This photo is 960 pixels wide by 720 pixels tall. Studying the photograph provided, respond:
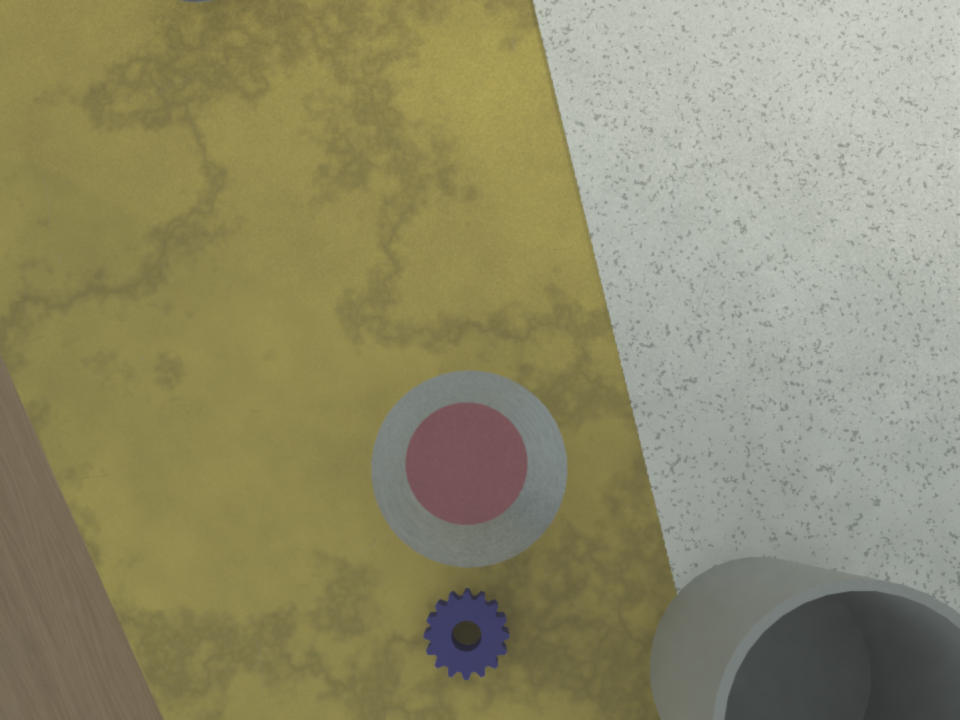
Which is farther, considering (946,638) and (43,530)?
(43,530)

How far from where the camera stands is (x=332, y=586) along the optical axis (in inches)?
15.78

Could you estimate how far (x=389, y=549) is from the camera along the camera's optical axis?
1.320 ft

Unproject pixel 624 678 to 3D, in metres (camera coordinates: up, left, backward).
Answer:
(-0.115, -0.052, -0.396)

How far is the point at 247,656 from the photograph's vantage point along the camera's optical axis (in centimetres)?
39.8

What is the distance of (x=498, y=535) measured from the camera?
0.965 ft

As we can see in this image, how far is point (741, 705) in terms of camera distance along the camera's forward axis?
39.0 cm

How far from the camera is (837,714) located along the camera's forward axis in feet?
1.277

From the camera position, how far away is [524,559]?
402 millimetres

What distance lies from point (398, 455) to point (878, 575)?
0.669 feet

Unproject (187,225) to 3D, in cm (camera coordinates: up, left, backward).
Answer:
(5.1, 11.2, -41.8)

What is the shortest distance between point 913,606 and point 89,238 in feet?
1.030

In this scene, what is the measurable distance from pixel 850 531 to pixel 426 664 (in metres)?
0.162

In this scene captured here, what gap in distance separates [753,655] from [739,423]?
0.273ft

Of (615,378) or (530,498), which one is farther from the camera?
(615,378)

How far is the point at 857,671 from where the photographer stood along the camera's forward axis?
391mm

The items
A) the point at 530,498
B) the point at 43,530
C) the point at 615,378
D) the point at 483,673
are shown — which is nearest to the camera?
the point at 530,498
